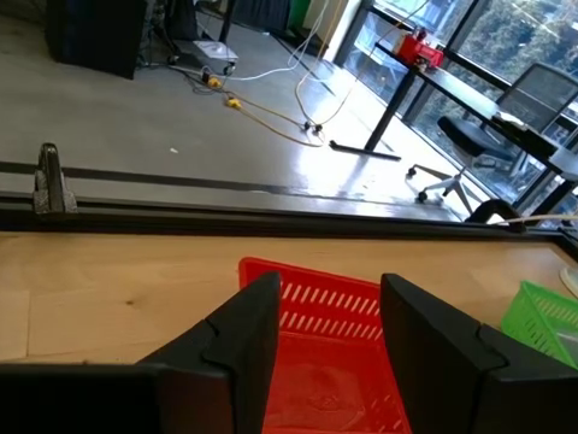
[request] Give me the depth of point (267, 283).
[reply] 9.6 cm
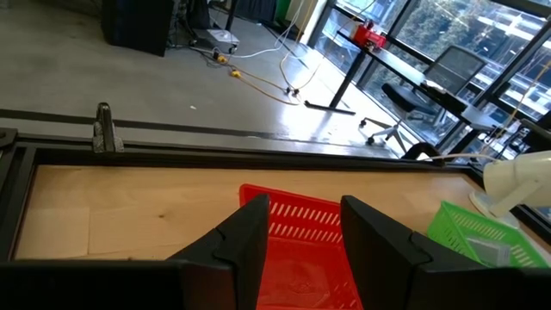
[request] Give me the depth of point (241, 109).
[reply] 234.6 cm
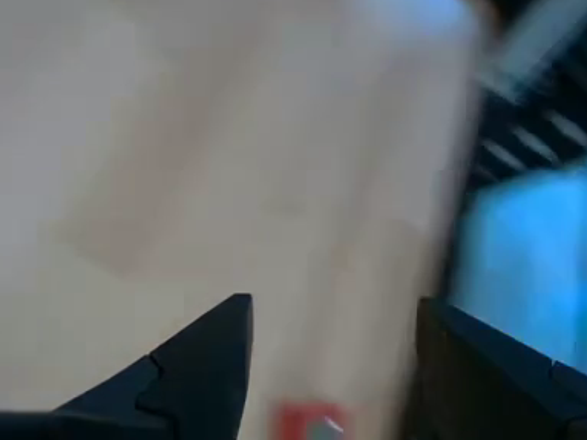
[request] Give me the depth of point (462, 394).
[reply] 8.2 cm
